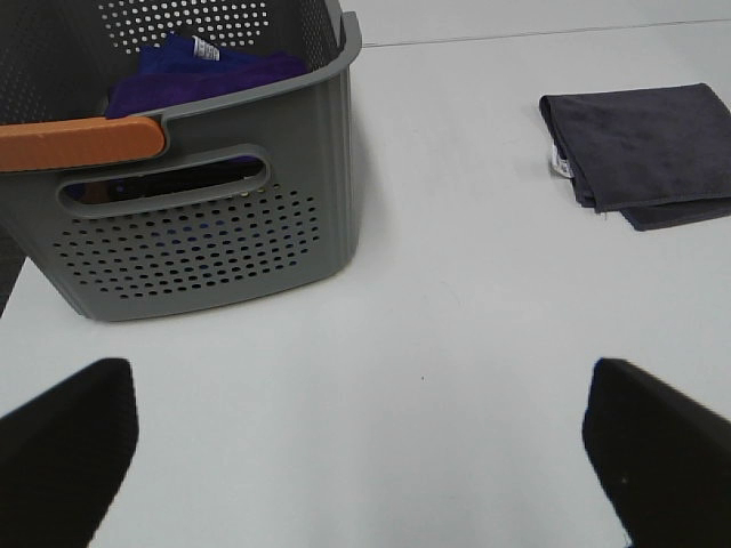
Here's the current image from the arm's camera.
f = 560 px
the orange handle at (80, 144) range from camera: 26.9 cm
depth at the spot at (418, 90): 57.8 cm
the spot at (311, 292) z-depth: 42.0 cm
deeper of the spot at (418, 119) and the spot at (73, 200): the spot at (418, 119)
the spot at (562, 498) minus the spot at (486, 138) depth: -20.3 cm
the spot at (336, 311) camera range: 40.9 cm
